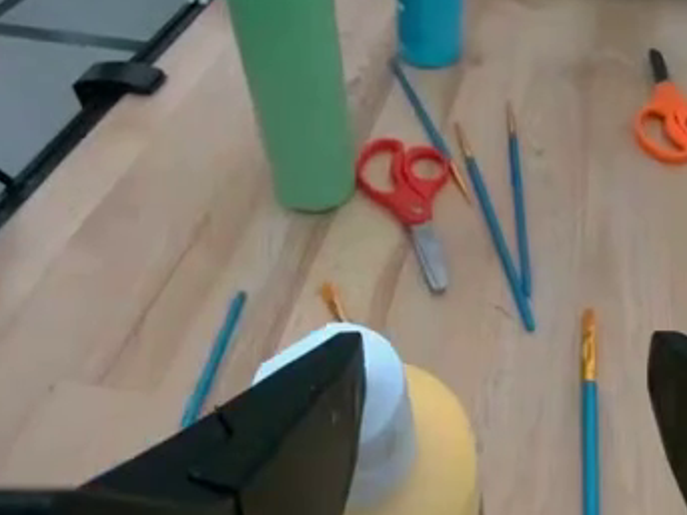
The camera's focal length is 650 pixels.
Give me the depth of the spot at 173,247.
37.5 cm.
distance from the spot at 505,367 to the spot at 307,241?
13.3 cm.
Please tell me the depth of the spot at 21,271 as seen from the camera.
37.6 cm.
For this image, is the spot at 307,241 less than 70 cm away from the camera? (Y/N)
Y.
